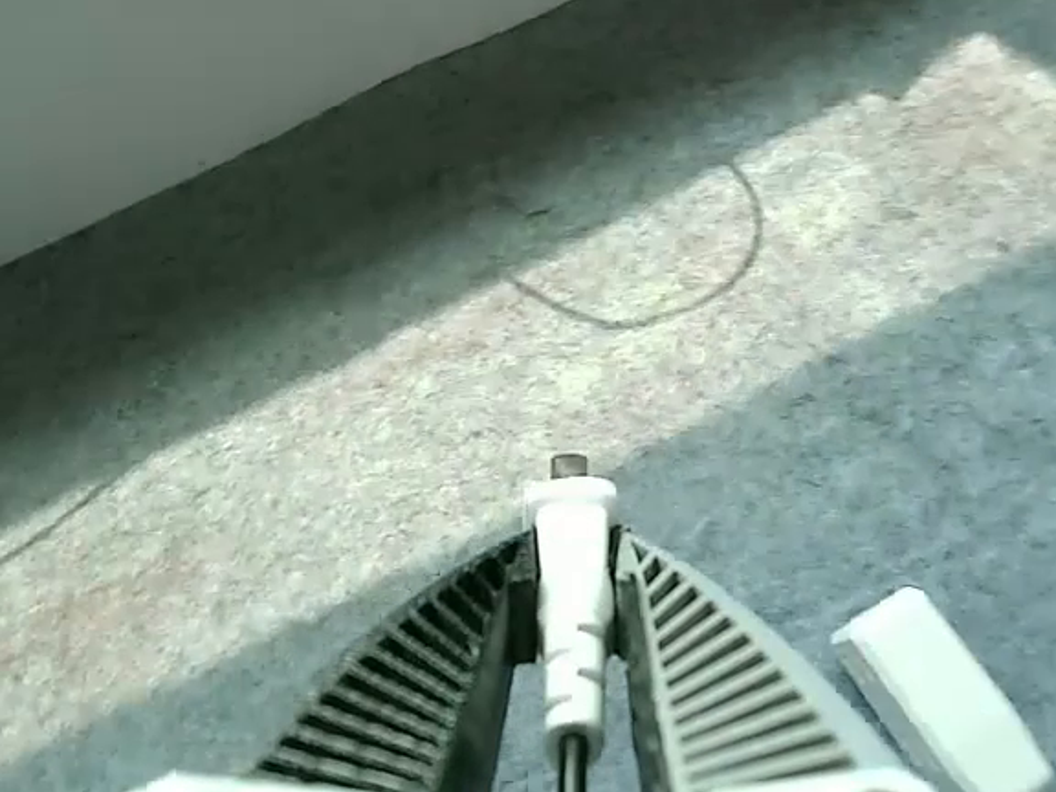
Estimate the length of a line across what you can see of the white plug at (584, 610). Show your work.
True span ≈ 1.1 cm
Endpoints: (539, 610), (613, 610)
Span in pixels = 613 − 539 = 74 px
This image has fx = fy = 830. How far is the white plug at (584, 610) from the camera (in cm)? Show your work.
Depth = focal length × true span / span in pixels = 830 × 1.1 / 74 = 12.3 cm
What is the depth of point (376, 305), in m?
0.353
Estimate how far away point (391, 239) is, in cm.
37.5
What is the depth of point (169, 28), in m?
0.324
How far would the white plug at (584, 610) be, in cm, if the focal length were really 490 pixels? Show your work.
Depth = focal length × true span / span in pixels = 490 × 1.1 / 74 = 7.3 cm
